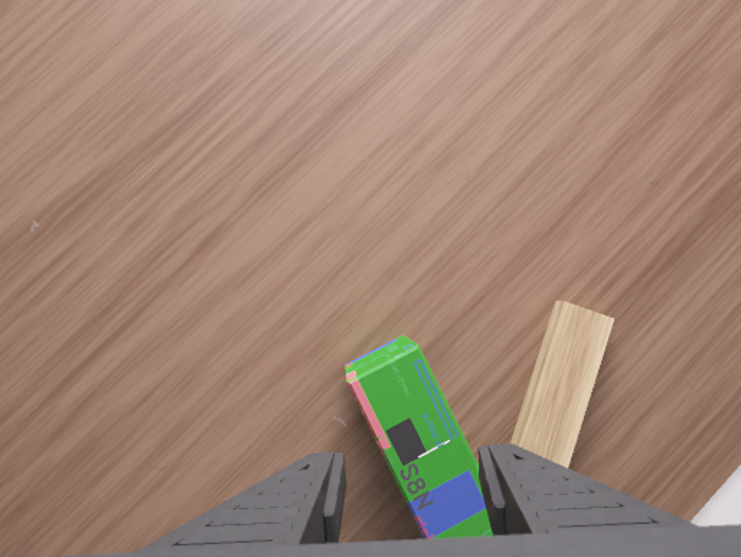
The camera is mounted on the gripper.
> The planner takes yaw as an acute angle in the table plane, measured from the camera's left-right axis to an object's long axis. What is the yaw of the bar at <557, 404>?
71°
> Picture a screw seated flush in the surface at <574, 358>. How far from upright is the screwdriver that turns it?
0°
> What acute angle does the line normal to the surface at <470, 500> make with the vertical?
0°
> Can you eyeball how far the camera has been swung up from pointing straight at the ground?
3°
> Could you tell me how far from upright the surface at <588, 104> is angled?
90°
